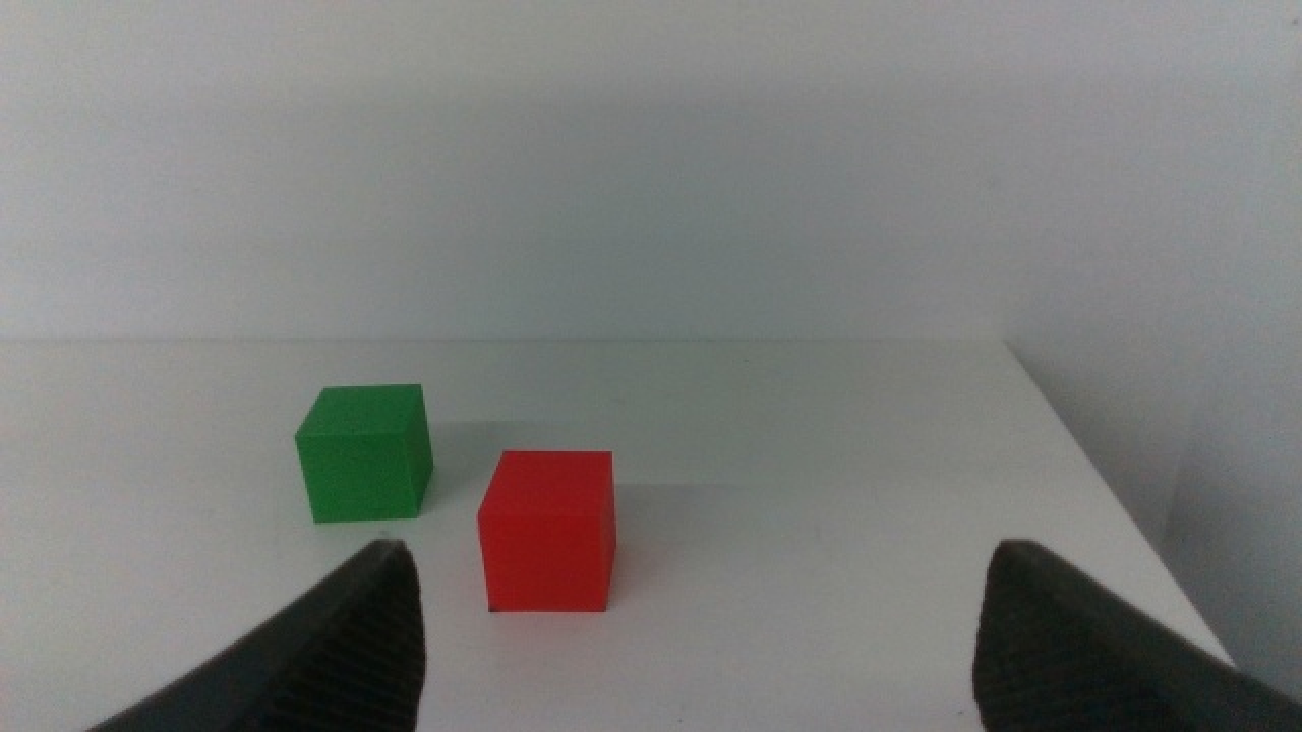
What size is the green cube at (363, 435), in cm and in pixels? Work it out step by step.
True span ≈ 6.7 cm
Endpoints: (361, 387), (367, 519)
Span in the image = √((367 − 361)² + (519 − 387)²) = 132 px
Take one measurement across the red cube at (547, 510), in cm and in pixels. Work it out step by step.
True span ≈ 6.8 cm
Endpoints: (547, 452), (547, 608)
Span in the image = 608 − 452 = 156 px
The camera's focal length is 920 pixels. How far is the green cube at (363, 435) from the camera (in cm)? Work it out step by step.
Distance from the camera = focal length × true span ÷ span in the image = 920 × 6.7 ÷ 132 = 46.7 cm
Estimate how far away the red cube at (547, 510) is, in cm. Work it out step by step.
Distance from the camera = focal length × true span ÷ span in the image = 920 × 6.8 ÷ 156 = 40.1 cm
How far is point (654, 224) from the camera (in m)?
0.610
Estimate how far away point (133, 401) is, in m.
0.558
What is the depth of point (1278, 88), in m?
0.568
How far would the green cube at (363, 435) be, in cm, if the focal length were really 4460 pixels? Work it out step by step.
Distance from the camera = focal length × true span ÷ span in the image = 4460 × 6.7 ÷ 132 = 226.4 cm
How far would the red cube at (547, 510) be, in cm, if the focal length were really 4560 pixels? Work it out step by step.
Distance from the camera = focal length × true span ÷ span in the image = 4560 × 6.8 ÷ 156 = 198.8 cm
